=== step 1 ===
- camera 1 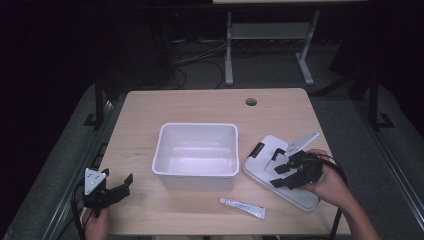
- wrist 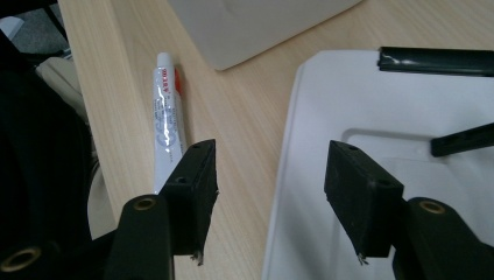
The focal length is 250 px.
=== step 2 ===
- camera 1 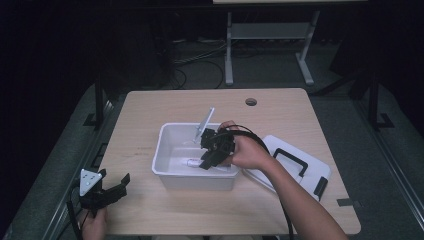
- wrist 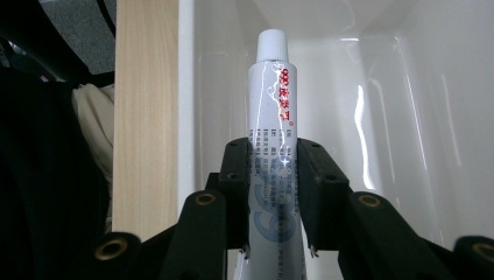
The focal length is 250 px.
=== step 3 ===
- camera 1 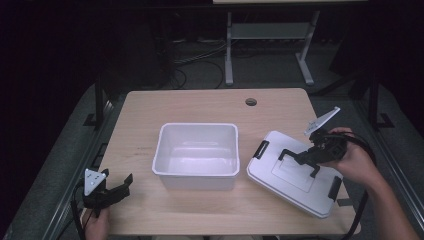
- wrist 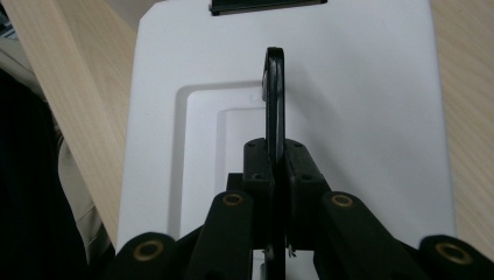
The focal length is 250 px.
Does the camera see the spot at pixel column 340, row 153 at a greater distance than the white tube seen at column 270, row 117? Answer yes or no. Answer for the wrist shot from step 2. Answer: yes
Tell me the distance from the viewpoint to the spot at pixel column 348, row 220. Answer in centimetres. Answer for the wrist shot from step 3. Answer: 6.1 cm
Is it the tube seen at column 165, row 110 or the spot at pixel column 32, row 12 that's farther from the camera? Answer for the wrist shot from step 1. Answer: the spot at pixel column 32, row 12
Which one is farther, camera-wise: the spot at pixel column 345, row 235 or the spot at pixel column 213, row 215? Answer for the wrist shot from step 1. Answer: the spot at pixel column 213, row 215
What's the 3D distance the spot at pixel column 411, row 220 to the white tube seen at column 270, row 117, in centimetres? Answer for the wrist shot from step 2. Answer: 19.0 cm
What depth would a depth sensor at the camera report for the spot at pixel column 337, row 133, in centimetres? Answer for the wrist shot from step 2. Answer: 22.7 cm
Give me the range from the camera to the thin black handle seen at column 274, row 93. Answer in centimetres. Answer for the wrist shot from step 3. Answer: 9.1 cm
